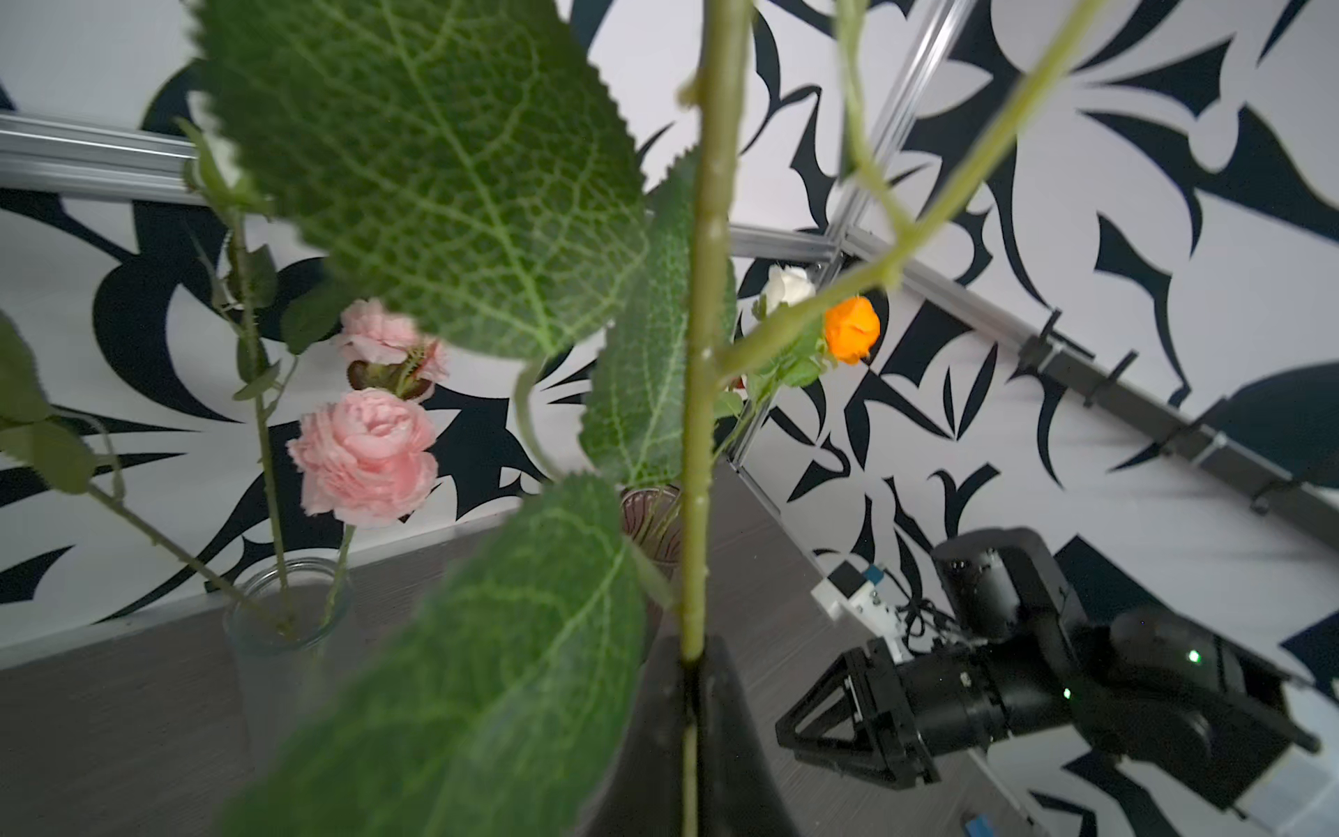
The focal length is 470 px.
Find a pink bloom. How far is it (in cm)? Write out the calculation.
Position in the image: (360, 455)
Opposite edges: (349, 392), (383, 525)
Apparent span = sqrt((383 - 349)^2 + (525 - 392)^2) = 137 px
Real span: about 7.4 cm
Depth = focal length * real span / apparent span = 470 * 7.4 / 137 = 25.4 cm
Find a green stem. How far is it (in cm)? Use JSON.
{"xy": [1025, 100], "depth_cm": 55.9}
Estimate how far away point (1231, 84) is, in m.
0.443
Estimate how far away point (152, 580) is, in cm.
45.6
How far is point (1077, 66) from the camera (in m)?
0.529
